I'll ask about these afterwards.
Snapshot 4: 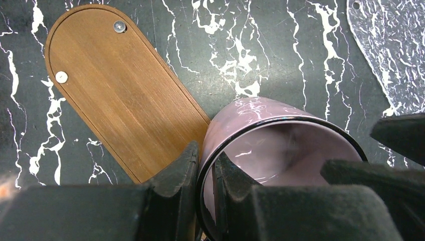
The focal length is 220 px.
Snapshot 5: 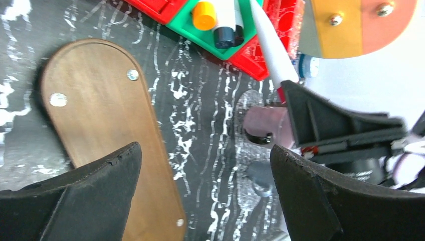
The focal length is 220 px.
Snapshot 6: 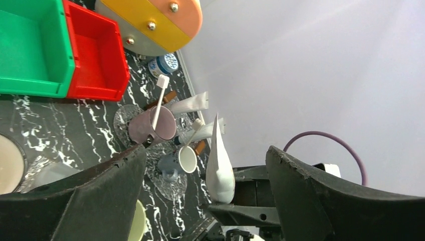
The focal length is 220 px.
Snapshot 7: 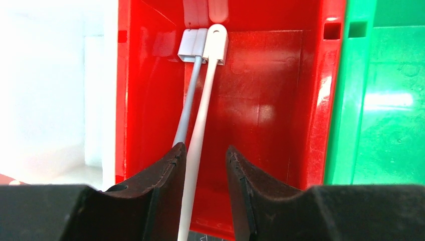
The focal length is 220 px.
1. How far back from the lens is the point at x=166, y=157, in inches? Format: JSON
{"estimate_in": 4.4}
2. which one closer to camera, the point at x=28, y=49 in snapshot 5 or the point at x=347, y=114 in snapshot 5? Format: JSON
{"estimate": "point at x=28, y=49 in snapshot 5"}
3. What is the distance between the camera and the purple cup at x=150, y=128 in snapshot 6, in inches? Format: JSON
{"estimate_in": 18.9}
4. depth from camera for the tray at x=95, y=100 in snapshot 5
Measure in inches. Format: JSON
{"estimate_in": 8.3}
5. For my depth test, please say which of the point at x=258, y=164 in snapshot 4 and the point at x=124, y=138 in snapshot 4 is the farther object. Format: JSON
{"estimate": "point at x=124, y=138 in snapshot 4"}
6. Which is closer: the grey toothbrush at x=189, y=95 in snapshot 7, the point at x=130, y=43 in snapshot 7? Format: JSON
{"estimate": "point at x=130, y=43 in snapshot 7"}
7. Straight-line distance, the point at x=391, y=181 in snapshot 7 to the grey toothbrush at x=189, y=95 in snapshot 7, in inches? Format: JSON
{"estimate_in": 6.4}
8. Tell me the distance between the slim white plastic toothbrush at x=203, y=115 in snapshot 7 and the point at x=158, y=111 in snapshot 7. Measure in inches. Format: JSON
{"estimate_in": 1.3}
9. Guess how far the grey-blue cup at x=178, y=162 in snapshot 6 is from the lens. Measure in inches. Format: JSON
{"estimate_in": 20.4}
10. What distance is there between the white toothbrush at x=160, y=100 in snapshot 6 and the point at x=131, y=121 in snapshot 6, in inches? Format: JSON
{"estimate_in": 3.5}
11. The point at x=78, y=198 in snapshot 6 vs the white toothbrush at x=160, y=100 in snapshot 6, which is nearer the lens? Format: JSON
{"estimate": "point at x=78, y=198 in snapshot 6"}
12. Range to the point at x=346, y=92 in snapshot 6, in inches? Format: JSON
{"estimate_in": 25.7}
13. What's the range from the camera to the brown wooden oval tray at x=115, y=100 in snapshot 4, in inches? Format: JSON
{"estimate_in": 8.5}
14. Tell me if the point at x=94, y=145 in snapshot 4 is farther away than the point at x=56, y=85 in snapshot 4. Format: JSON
{"estimate": true}
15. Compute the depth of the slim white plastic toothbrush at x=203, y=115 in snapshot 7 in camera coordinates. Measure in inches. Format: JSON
{"estimate_in": 6.3}
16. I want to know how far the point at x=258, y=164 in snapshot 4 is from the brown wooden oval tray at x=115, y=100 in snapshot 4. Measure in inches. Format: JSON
{"estimate_in": 5.9}
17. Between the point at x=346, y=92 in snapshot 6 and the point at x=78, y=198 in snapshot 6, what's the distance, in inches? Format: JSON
{"estimate_in": 29.7}
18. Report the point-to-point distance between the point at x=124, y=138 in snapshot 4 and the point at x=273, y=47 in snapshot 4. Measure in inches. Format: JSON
{"estimate_in": 7.4}
